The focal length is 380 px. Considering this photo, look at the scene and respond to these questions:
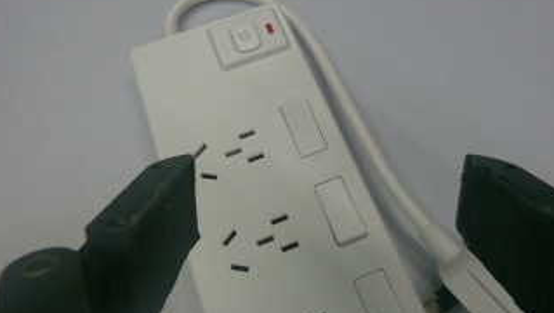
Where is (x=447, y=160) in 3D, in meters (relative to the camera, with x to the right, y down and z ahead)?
(0.092, 0.002, 0.199)

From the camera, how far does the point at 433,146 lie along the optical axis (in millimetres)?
202

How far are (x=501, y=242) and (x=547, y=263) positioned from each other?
13mm

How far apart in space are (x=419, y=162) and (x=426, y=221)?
0.139 feet

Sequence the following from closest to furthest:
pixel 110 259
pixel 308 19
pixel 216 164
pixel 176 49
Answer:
pixel 110 259 < pixel 216 164 < pixel 176 49 < pixel 308 19

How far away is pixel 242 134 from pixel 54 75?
0.433 ft

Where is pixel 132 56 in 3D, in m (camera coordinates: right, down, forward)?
(-0.077, -0.054, 0.205)

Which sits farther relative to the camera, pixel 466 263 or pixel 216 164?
pixel 216 164

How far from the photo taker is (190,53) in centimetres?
20.3

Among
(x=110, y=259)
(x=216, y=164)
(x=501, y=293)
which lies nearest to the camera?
(x=110, y=259)

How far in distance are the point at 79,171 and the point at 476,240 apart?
0.652 ft

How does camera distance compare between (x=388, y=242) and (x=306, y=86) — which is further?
(x=306, y=86)

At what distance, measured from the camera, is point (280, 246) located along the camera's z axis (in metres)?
0.17

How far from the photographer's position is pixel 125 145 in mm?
214

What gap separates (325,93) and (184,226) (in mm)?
143

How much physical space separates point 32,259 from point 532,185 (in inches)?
3.78

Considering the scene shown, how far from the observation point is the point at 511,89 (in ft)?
0.69

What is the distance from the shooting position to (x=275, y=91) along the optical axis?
191 mm

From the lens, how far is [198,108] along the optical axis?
0.19 meters

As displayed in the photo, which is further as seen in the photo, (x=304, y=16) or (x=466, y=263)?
(x=304, y=16)

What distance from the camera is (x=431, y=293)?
17.7cm

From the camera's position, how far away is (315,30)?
0.760 ft

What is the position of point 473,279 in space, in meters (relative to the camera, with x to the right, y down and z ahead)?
(0.078, 0.049, 0.147)
